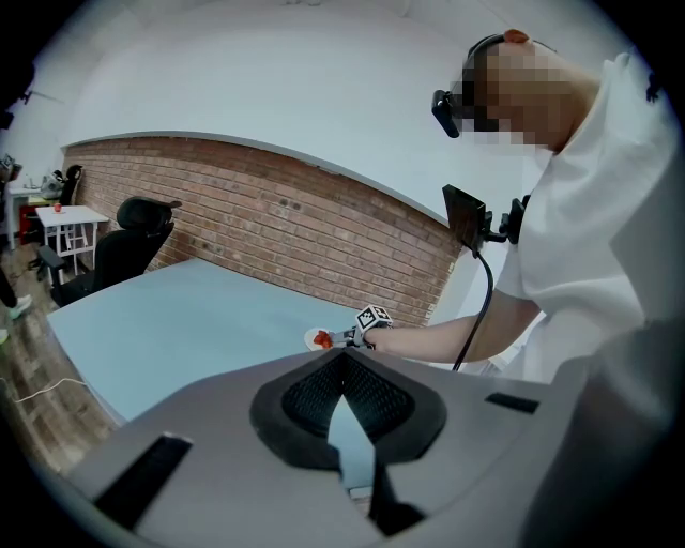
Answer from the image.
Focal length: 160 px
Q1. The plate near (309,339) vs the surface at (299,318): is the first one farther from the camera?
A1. no

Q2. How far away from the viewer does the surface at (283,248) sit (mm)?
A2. About 829 millimetres.

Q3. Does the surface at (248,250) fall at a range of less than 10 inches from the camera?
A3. no

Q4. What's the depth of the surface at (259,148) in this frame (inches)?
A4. Around 24.6 inches.

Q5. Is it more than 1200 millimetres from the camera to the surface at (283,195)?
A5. no

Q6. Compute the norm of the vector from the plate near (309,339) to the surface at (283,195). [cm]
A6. ~70.3 centimetres

